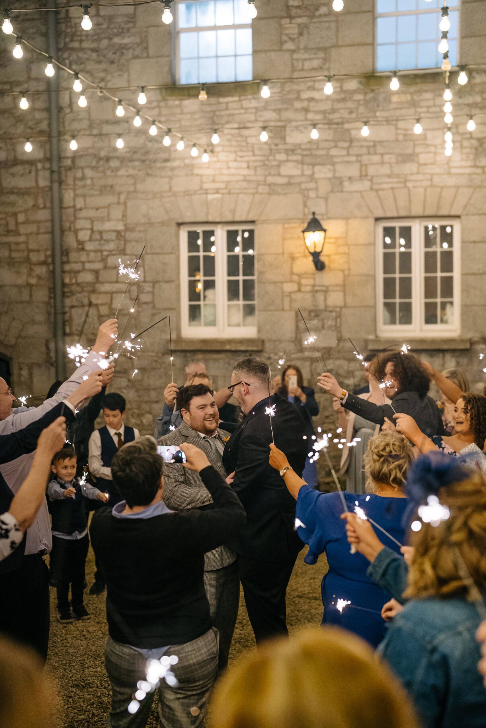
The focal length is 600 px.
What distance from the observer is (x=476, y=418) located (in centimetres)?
369

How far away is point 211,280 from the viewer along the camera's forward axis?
29.1 feet

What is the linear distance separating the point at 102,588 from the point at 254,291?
4952 mm

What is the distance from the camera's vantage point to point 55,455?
4.70 meters

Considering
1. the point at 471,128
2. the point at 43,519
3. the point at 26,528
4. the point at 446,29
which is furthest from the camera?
the point at 471,128

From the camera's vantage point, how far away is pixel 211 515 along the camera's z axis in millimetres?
2348

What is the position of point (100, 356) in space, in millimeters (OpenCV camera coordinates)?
(-762, -39, 3227)

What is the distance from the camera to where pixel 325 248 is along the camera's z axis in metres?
8.35

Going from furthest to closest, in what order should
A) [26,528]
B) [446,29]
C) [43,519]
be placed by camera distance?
[446,29], [43,519], [26,528]

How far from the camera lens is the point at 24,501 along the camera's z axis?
2.18 m

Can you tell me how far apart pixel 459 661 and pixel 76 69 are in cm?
919

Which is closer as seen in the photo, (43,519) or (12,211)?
(43,519)

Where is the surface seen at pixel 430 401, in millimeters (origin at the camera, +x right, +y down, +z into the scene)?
(1455, 295, 4664)

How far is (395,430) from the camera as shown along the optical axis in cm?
390

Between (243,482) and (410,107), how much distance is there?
21.9 ft

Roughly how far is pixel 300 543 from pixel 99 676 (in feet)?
5.19

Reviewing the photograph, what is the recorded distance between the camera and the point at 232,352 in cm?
852

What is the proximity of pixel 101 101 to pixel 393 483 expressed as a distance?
308 inches

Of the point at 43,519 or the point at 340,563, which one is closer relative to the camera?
the point at 340,563

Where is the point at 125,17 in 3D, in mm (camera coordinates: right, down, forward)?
(-1656, -4895, 8492)

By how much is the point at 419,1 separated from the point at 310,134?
7.95 ft

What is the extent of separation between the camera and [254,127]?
8414 millimetres

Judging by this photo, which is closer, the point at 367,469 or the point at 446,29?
the point at 367,469
